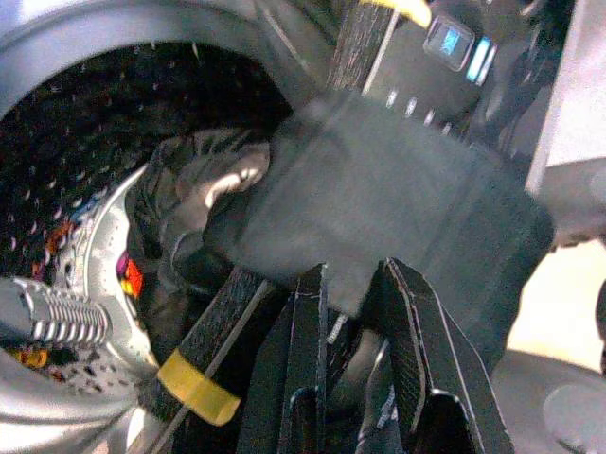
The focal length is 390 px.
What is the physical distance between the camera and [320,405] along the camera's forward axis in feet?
0.22

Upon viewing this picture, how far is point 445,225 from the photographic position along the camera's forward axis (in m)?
0.12

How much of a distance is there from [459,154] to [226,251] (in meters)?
0.08

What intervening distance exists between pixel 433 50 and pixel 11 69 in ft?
1.03

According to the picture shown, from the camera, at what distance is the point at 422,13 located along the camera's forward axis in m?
0.14

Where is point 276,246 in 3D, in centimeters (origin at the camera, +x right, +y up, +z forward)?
(-0.9, -0.6, 11.6)

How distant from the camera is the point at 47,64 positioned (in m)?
0.31

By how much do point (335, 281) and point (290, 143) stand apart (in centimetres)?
4.8

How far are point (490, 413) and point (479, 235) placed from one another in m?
0.07

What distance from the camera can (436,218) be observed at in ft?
0.41

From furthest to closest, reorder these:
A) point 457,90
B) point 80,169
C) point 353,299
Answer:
point 80,169, point 457,90, point 353,299

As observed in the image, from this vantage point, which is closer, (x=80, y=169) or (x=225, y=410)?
(x=225, y=410)

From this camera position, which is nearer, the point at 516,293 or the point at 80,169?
the point at 516,293

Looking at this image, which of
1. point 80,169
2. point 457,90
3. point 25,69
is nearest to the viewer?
point 457,90

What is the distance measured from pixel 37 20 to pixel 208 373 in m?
0.32

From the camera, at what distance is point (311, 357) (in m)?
0.07

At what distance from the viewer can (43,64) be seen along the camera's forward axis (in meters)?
0.31

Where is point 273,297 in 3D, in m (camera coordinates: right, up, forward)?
(-0.009, -0.021, 0.110)

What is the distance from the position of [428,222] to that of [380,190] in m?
0.02

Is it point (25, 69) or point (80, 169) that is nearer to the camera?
point (25, 69)

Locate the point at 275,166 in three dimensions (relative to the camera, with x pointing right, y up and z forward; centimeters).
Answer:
(-1.0, 1.8, 12.2)

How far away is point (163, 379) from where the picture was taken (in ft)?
0.38

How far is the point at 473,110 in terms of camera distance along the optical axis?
0.15 m
